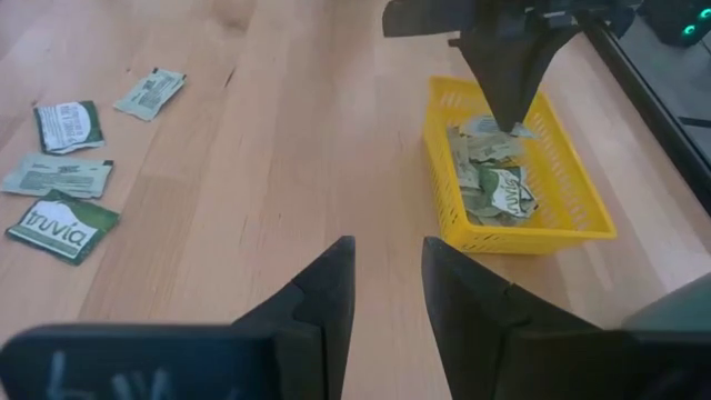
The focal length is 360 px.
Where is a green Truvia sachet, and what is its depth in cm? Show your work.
Location: (62, 227)
Endpoints: (50, 252), (73, 198)
Size in the image = √((73 − 50)² + (252 − 198)²) = 59 px
True size ≈ 3.8 cm
Distance from the camera = focal length × true size / size in the image = 360 × 3.8 / 59 = 23.2 cm
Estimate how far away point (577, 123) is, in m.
0.403
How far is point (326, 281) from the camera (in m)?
0.072
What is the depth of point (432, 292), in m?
0.094
